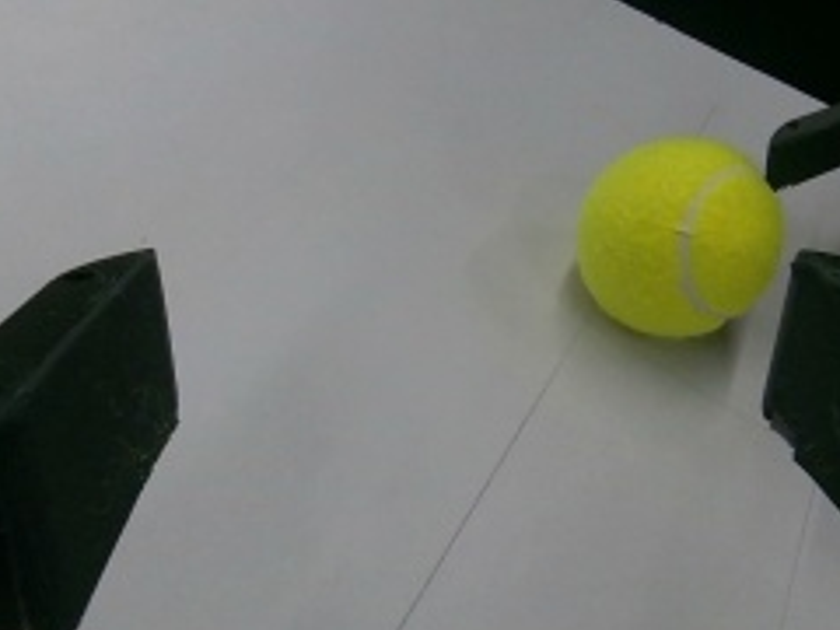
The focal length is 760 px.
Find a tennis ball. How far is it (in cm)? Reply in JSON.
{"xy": [684, 215], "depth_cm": 22.8}
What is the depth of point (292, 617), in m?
0.183
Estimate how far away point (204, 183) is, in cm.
26.7
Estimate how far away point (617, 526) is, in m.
0.222
